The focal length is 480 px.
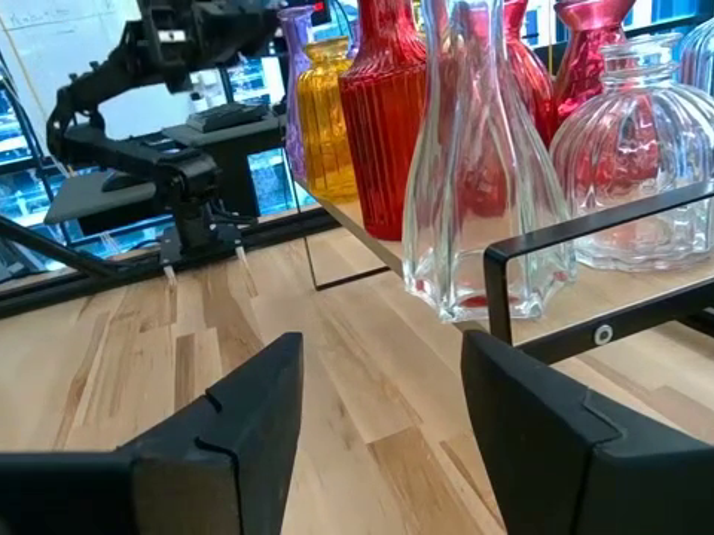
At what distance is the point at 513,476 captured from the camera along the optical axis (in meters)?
0.08

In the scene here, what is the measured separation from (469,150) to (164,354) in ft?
1.39

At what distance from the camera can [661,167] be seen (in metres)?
0.18

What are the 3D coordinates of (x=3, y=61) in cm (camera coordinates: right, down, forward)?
(-210.9, -122.8, 278.1)

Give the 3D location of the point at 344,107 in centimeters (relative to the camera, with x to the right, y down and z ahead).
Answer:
(-0.7, -8.4, 25.6)

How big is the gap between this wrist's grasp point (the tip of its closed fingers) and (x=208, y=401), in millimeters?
48

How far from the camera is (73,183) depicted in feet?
4.29

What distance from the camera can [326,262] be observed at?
65.4 cm

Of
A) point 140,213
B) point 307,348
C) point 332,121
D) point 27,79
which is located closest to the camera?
point 332,121

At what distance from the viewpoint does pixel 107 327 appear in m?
0.58

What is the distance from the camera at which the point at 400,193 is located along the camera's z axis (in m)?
0.26

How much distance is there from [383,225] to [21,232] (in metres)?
0.62

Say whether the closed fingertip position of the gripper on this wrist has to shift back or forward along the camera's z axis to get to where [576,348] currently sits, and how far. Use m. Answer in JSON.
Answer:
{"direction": "forward", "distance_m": 0.054}

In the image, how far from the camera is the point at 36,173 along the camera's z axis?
3086 mm

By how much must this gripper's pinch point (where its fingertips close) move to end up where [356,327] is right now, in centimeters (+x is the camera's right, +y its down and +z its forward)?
(-0.8, 4.1, 37.2)

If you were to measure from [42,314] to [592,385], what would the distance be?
0.68 metres

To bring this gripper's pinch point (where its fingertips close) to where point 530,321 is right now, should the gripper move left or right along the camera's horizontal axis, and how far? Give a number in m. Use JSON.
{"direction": "right", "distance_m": 0.051}

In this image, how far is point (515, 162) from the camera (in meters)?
0.17

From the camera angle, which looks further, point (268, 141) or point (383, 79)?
point (268, 141)

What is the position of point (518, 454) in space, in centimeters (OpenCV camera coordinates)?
(2.7, 3.1, 8.1)

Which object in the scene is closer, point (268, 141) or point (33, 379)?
point (33, 379)

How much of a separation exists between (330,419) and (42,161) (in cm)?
347.9

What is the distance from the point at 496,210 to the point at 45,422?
0.44m

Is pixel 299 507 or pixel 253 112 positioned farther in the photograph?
pixel 253 112

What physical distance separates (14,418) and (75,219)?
69.9 cm

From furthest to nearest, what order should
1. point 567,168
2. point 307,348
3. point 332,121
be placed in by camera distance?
1. point 307,348
2. point 332,121
3. point 567,168

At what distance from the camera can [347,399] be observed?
38.0 centimetres
